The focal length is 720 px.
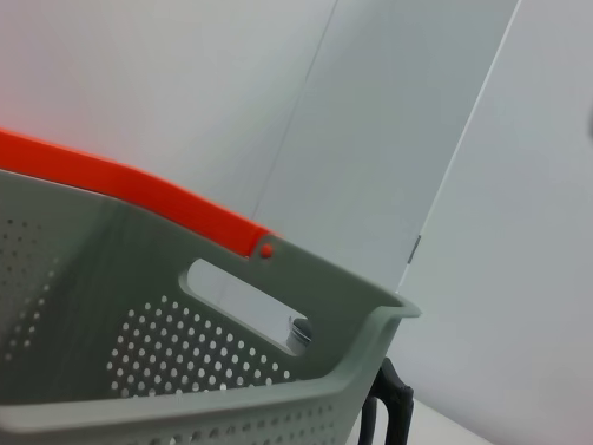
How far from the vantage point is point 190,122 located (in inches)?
22.47

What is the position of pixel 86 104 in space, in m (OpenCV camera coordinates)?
(-0.142, -0.080, 0.491)

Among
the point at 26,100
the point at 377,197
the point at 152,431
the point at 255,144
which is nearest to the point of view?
the point at 152,431

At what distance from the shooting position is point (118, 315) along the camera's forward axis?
0.51 m

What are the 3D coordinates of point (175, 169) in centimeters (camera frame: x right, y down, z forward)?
(-9.7, -4.3, 57.6)

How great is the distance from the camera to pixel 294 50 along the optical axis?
0.63m

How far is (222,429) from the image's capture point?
265mm

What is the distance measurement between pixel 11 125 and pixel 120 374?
0.598 ft

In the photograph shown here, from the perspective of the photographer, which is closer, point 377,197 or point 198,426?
point 198,426

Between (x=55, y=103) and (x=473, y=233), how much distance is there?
62.8 centimetres

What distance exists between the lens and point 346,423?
36.9 centimetres

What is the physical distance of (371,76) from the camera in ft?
2.44

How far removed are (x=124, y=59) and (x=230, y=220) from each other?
136 mm

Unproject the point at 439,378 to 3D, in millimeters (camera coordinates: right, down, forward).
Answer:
(191, 209, 963)

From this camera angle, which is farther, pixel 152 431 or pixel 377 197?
pixel 377 197

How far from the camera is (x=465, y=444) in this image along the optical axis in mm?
854

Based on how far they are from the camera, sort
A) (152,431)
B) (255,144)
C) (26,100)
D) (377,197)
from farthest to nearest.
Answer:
(377,197), (255,144), (26,100), (152,431)

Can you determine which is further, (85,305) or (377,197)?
(377,197)

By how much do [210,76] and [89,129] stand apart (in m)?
0.11

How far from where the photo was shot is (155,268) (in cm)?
50.1

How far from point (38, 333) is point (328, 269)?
20.9 cm

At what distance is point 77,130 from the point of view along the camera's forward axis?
49.2cm

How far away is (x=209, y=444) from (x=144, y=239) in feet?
0.86
